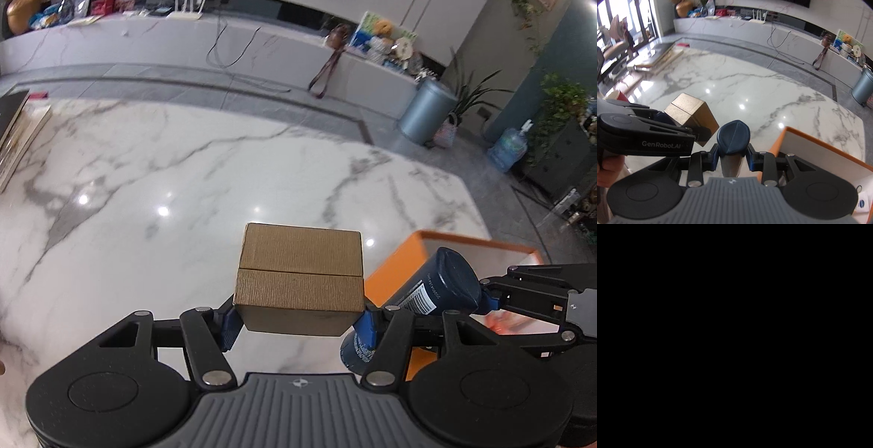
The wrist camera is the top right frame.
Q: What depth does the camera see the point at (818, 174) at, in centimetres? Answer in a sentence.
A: Seen from the camera, the point at (818, 174) lies at a depth of 5.7 cm.
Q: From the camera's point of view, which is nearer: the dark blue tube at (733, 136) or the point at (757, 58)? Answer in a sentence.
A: Looking at the dark blue tube at (733, 136) and the point at (757, 58), what sits nearer the lens is the dark blue tube at (733, 136).
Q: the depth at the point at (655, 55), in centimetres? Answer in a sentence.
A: In this image, the depth of the point at (655, 55) is roughly 48.4 cm.
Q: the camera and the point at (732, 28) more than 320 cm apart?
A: No
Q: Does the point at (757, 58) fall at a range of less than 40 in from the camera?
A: No
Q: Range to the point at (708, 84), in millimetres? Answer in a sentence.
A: The point at (708, 84) lies at roughly 429 mm from the camera.
